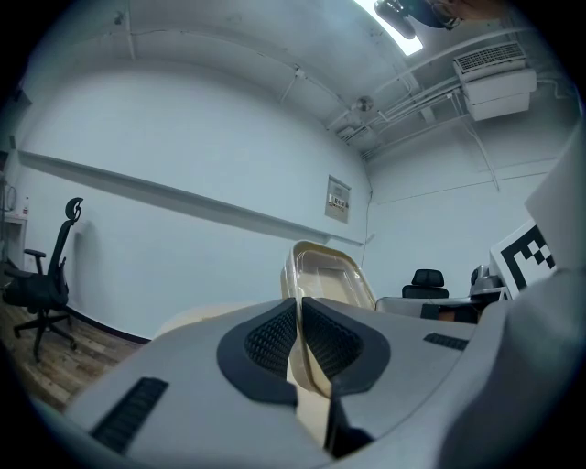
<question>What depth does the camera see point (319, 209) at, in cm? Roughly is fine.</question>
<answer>around 149 centimetres</answer>
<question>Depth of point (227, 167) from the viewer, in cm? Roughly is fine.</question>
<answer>around 103 centimetres</answer>
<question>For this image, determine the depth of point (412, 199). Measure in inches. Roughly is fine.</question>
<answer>around 57 inches</answer>
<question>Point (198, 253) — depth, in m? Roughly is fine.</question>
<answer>around 1.01 metres</answer>
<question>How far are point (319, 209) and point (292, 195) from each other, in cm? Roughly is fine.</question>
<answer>around 35 centimetres</answer>
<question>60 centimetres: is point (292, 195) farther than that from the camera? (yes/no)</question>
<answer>yes</answer>
